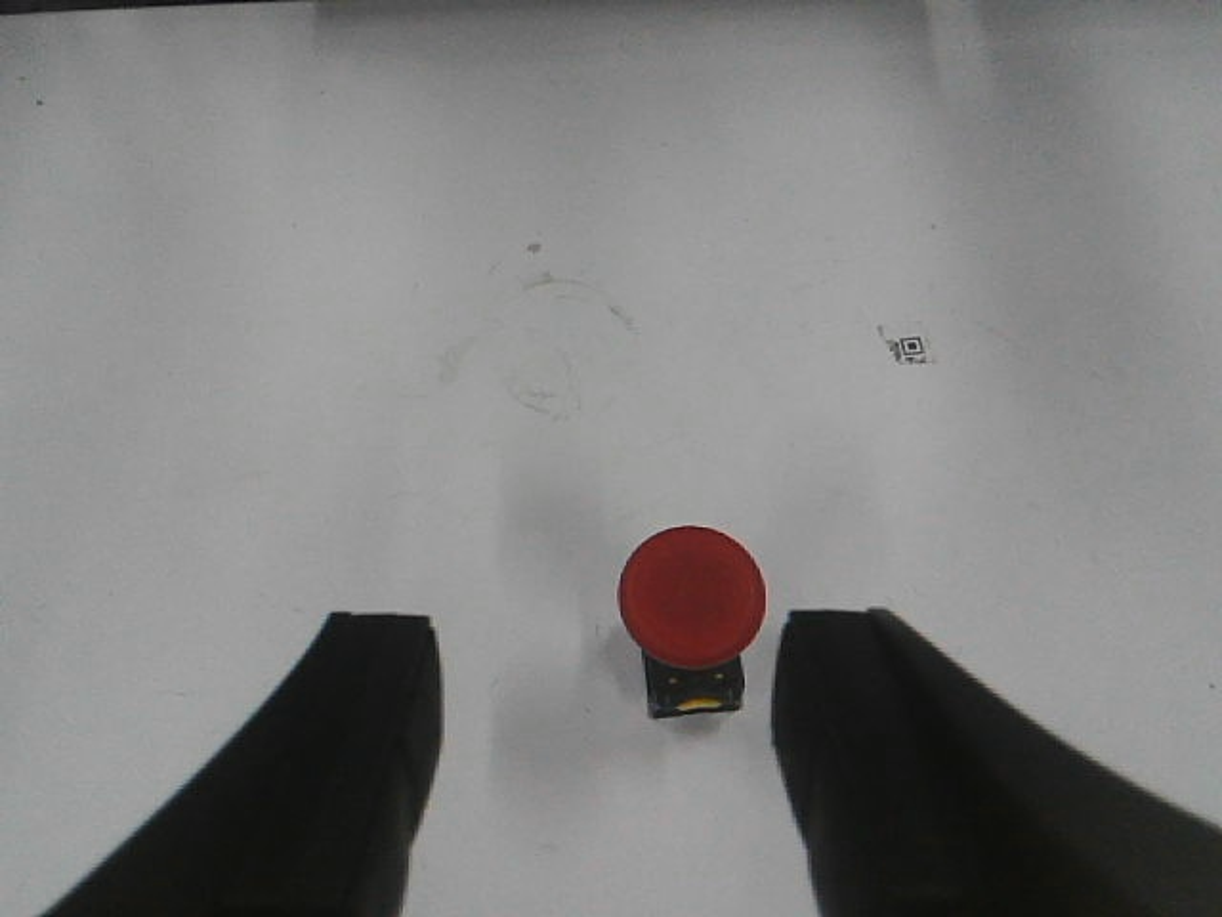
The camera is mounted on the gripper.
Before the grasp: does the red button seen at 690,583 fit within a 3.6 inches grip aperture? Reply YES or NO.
YES

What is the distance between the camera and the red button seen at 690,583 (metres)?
Looks like 0.244 metres.

